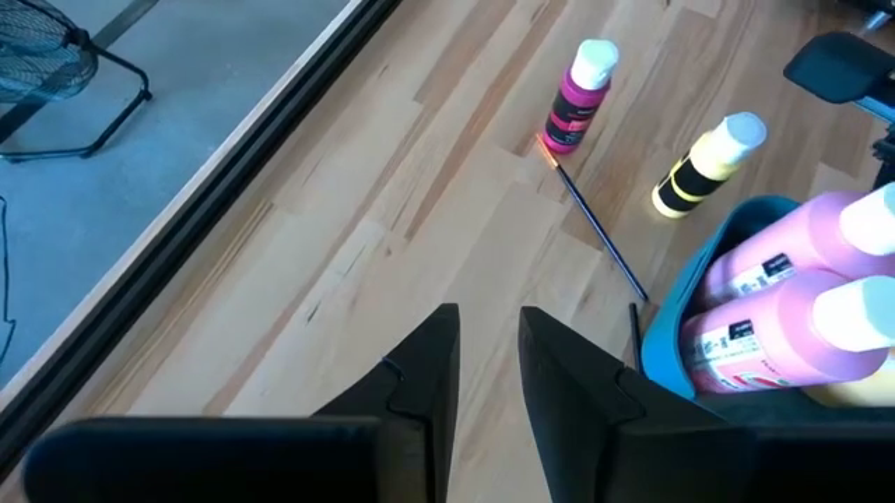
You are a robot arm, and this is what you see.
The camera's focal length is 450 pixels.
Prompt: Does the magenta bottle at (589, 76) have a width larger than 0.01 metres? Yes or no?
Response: yes

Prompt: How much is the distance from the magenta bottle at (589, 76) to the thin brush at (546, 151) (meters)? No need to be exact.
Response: 0.09 metres

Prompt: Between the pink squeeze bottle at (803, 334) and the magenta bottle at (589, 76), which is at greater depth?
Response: the magenta bottle

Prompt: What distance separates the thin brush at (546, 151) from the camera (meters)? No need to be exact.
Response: 0.38 metres

